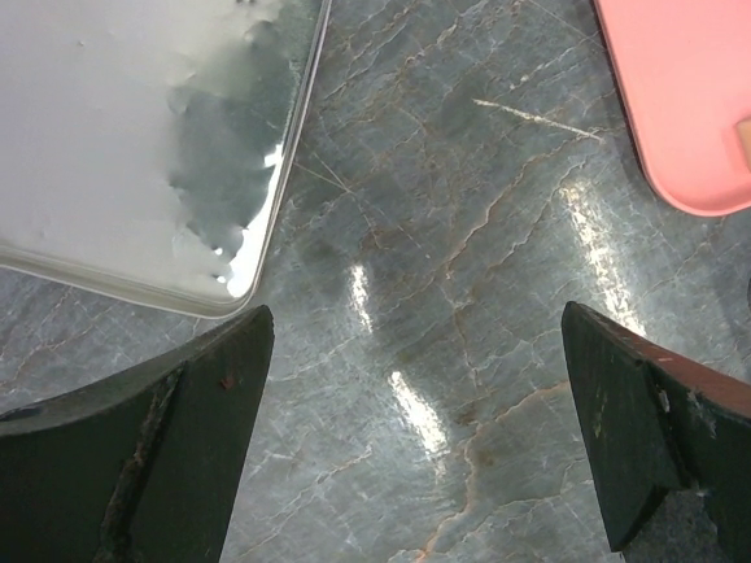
Question: For alignment with the pink tray at column 716, row 25, what lateral step should the arm take? Report lengths in mm. No need to be exact. Don't use digits.
Answer: right one hundred forty-five millimetres

Question: What is the depth gap between the gripper fingertips and the pink tray at column 716, row 25, along the approach direction only? Report lengths in mm. No need to be exact. Don't use digits.
Answer: one hundred sixty-one millimetres

